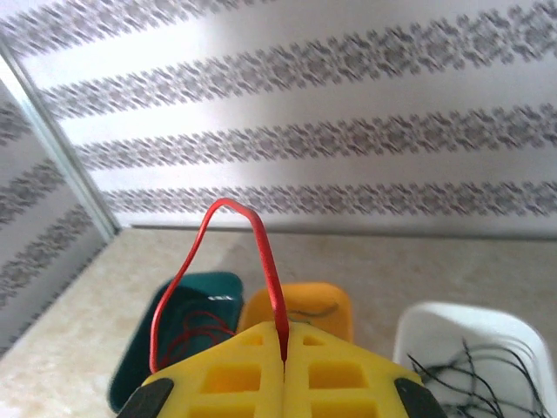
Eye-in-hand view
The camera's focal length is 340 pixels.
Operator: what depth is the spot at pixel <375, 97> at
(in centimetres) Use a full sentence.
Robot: From where the picture was taken, the spot at pixel <375, 97> is about 55 centimetres away.
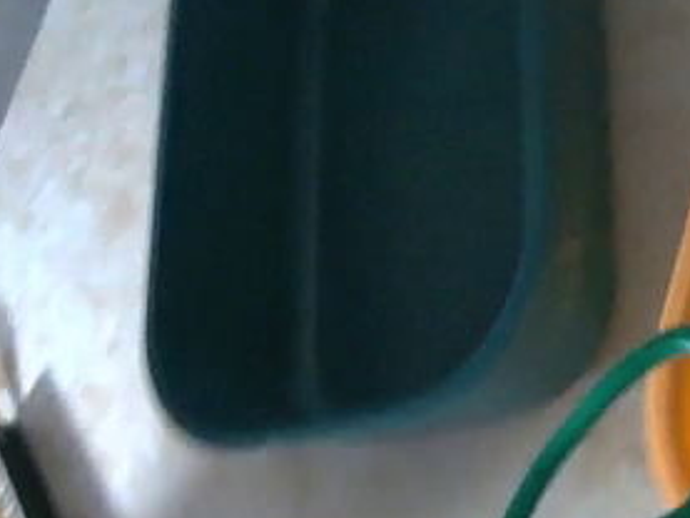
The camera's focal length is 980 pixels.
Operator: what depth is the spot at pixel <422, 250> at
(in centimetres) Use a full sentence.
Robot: From where the picture was taken, the spot at pixel <422, 250> is about 35 centimetres away.
